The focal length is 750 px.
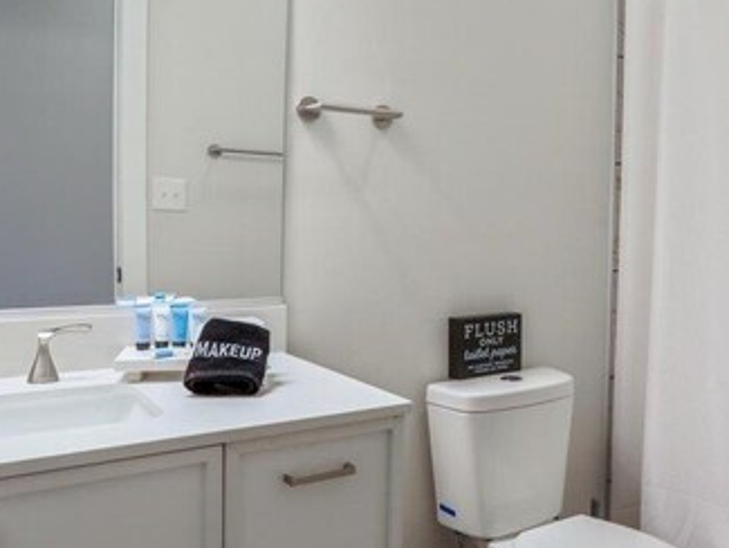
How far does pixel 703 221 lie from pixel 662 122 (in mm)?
284

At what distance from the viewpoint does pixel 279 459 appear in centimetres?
115

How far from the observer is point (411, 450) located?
184 cm

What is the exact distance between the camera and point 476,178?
1870 millimetres

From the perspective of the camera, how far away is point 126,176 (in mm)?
1508

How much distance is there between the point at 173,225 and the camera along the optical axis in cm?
155

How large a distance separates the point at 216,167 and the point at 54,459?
730 mm

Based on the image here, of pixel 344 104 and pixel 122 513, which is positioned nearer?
pixel 122 513

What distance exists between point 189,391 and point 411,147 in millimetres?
784

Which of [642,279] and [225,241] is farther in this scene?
[642,279]

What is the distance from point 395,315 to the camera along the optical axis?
1787 mm

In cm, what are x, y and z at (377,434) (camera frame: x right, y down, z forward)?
(3, 26, 123)

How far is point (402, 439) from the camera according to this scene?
124 cm

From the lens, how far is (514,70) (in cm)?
190

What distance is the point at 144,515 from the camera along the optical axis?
1.06 meters

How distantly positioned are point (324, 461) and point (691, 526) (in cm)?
112

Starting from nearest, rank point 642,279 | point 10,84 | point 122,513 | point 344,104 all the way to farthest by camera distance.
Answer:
point 122,513
point 10,84
point 344,104
point 642,279

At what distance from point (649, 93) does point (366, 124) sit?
811mm

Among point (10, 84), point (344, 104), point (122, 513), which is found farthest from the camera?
point (344, 104)

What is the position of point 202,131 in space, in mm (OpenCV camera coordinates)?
(-313, -286, 1557)

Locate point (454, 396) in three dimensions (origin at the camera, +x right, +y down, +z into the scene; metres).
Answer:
(0.21, 0.28, 1.73)

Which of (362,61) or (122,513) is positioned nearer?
(122,513)

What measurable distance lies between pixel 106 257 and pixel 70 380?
0.80 ft
